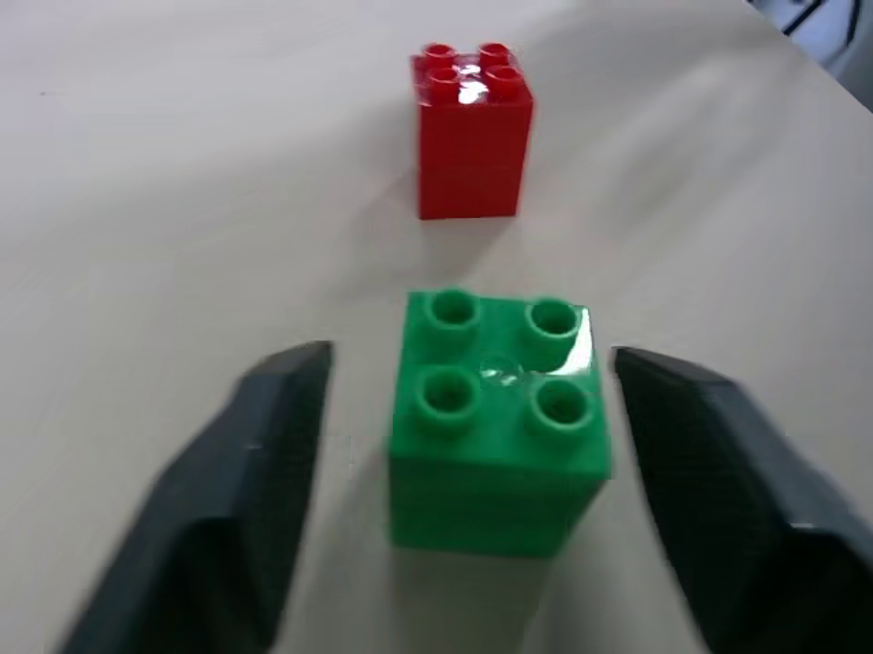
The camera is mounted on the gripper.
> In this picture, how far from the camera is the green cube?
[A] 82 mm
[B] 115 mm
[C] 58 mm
A
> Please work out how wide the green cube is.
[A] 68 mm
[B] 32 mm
B
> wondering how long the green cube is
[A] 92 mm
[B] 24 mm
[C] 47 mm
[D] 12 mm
C
